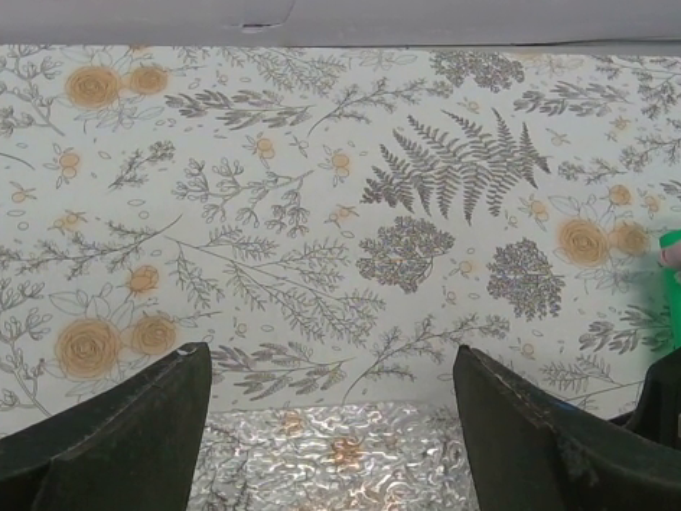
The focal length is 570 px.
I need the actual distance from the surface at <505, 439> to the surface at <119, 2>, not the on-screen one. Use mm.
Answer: 443
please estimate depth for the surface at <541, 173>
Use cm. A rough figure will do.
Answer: 45
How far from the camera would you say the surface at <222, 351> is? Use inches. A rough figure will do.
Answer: 14
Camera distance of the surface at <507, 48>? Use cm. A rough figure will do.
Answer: 50
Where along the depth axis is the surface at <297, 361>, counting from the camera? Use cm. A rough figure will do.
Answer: 37
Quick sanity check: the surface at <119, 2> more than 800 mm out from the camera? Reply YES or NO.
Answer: NO
